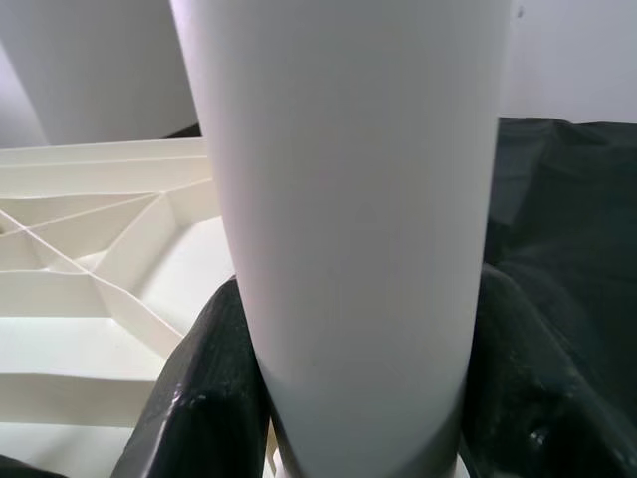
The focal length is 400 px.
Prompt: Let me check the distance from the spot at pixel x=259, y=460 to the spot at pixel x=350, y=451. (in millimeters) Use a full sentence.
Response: In the real scene, the spot at pixel x=259, y=460 and the spot at pixel x=350, y=451 are separated by 15 millimeters, point to point.

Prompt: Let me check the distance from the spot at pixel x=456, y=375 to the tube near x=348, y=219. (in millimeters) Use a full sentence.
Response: In the real scene, the spot at pixel x=456, y=375 and the tube near x=348, y=219 are separated by 31 millimeters, point to point.

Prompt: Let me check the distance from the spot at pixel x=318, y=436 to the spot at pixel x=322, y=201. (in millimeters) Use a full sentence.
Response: In the real scene, the spot at pixel x=318, y=436 and the spot at pixel x=322, y=201 are separated by 37 millimeters, point to point.

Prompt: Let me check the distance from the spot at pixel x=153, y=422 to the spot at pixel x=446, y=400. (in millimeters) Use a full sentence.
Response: In the real scene, the spot at pixel x=153, y=422 and the spot at pixel x=446, y=400 are separated by 43 millimeters, point to point.

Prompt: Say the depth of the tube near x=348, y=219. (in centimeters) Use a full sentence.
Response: The tube near x=348, y=219 lies at roughly 5.0 centimeters from the camera.

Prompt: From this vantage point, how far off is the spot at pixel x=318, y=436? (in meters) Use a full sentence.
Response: The z-distance from the camera to the spot at pixel x=318, y=436 is 0.062 meters.

